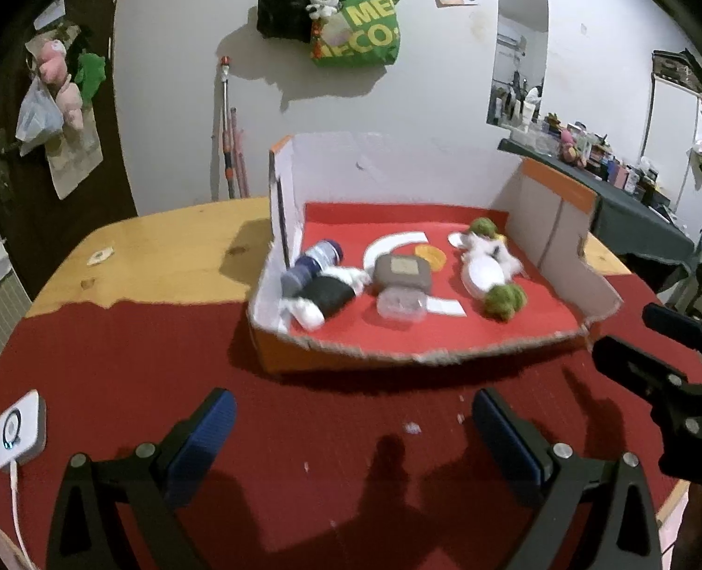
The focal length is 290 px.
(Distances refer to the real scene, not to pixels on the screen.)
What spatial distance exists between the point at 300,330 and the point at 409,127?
1.19 meters

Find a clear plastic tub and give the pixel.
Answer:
(400, 306)

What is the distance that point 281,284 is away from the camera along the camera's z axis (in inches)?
8.64

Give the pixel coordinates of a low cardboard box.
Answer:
(400, 353)

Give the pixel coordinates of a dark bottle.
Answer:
[323, 255]

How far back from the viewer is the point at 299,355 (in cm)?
14.7

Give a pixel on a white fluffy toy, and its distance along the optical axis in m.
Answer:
(486, 260), 0.234 m

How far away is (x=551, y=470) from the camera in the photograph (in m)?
0.05

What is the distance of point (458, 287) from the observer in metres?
0.24

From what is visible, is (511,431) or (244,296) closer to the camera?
(511,431)

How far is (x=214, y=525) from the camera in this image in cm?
9.4

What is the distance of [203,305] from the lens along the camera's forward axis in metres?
0.22

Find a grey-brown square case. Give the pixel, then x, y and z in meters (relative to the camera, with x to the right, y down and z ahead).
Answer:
[403,271], at (0.041, -0.010, 0.221)

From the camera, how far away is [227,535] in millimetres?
91

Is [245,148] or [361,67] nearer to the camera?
[361,67]

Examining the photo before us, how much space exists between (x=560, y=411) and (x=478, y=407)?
4.43 inches

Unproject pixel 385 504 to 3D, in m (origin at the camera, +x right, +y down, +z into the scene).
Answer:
(0.017, 0.108, 0.110)

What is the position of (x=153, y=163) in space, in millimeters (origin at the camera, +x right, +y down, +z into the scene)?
(-947, -611, 1051)

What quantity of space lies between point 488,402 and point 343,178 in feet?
0.88

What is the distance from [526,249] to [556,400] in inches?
7.82

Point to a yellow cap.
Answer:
(431,256)

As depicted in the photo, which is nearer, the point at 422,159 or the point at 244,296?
the point at 244,296

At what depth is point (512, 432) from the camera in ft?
0.23
